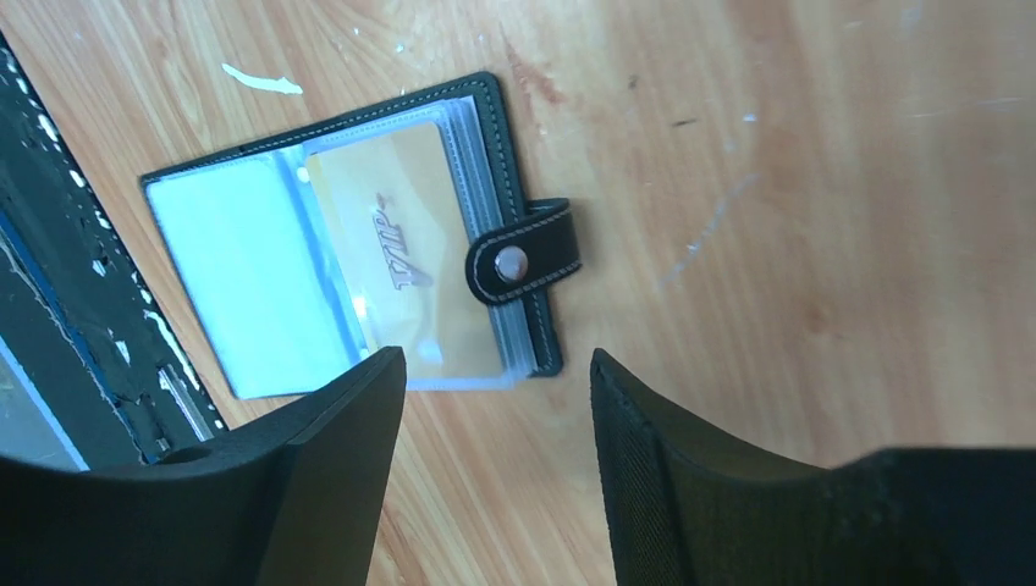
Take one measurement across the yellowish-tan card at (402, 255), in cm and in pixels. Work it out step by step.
Actual span ≈ 8.4 cm
Opposite edges: (370, 139), (437, 378)
Span in pixels = √((437 − 370)² + (378 − 139)²) = 248 px
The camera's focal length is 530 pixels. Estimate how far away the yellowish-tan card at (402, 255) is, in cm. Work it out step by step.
Depth = focal length × actual span / span in pixels = 530 × 8.4 / 248 = 18.0 cm
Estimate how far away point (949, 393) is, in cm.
15.3
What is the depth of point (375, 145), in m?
0.17
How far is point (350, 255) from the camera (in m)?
0.18
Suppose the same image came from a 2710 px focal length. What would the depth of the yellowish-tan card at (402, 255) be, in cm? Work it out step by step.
Depth = focal length × actual span / span in pixels = 2710 × 8.4 / 248 = 91.8 cm
